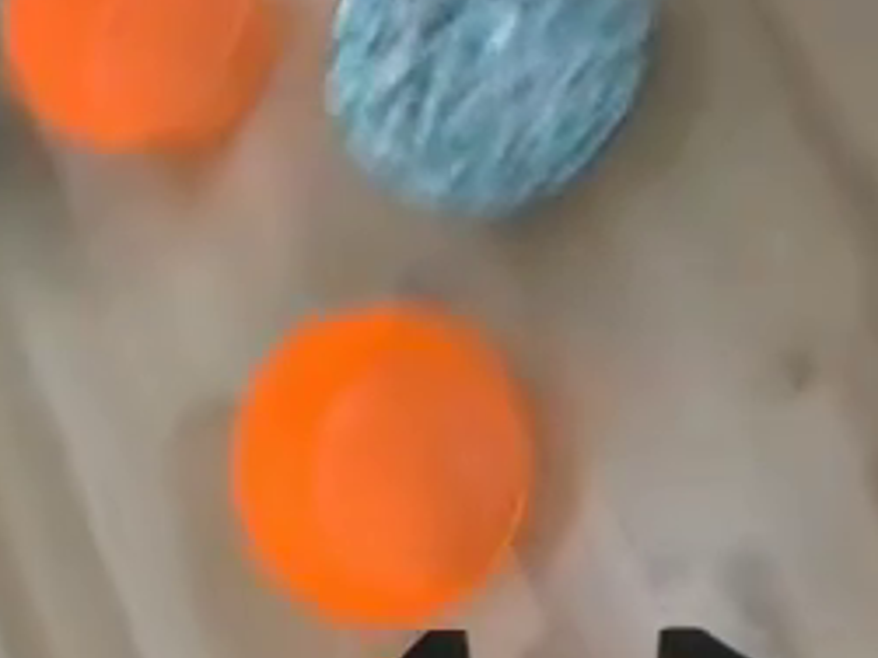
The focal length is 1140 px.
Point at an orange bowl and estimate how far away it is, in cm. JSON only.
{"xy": [383, 474], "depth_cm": 45.6}
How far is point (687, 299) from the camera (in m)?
0.423
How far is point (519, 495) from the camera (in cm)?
43.8
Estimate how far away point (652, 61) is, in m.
0.429
